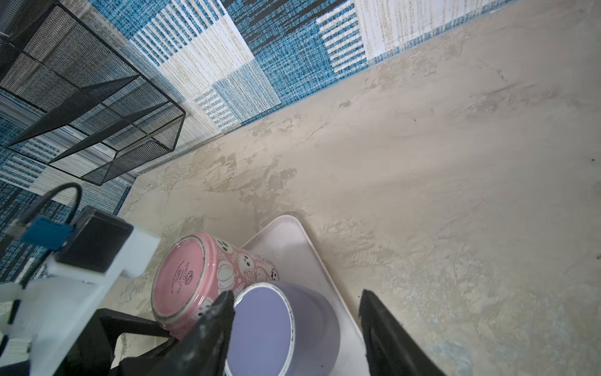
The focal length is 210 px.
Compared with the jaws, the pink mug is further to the left in the image.
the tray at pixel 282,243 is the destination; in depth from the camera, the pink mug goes farther
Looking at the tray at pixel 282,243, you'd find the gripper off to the right in this shot.
